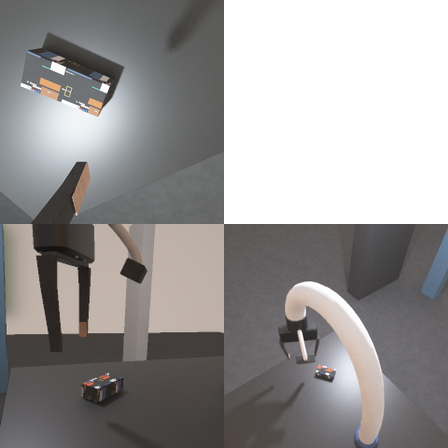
The depth of the box seen at (65, 81) is 0.197 m.
In this image, the depth of the point at (139, 117) is roughly 0.228 m.
When the point at (145, 162) and the point at (207, 92) are compared by distance to the camera, the closer is the point at (207, 92).
From the camera's viewpoint, the closer of the point at (33, 204) and the point at (62, 130) is the point at (62, 130).
The segment joining the point at (207, 92) and the box seen at (65, 81) has a length of 0.154 m.
Relative to the camera, the point at (121, 65) sits at a depth of 0.207 m.
The camera is separated from the point at (185, 116) by 0.216 m.
